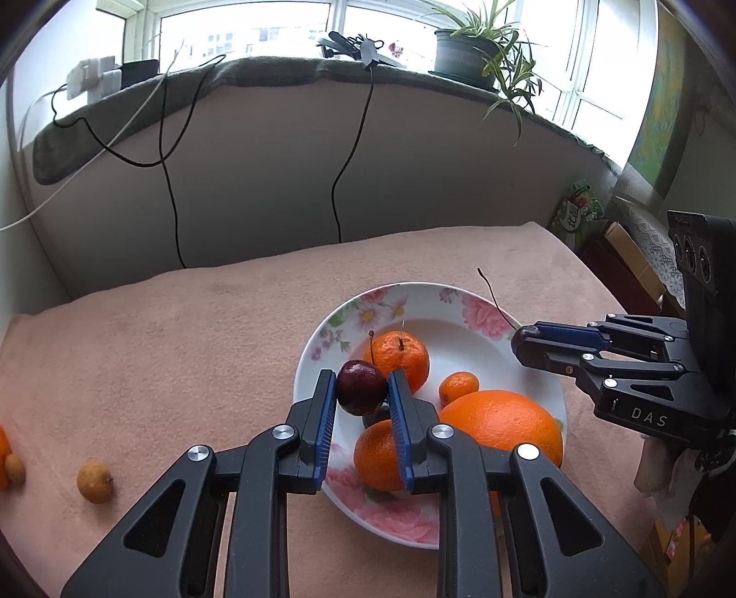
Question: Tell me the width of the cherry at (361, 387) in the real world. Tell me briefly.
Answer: Close to 2.2 centimeters.

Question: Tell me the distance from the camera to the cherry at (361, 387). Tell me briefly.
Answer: Depth: 11.0 centimeters.

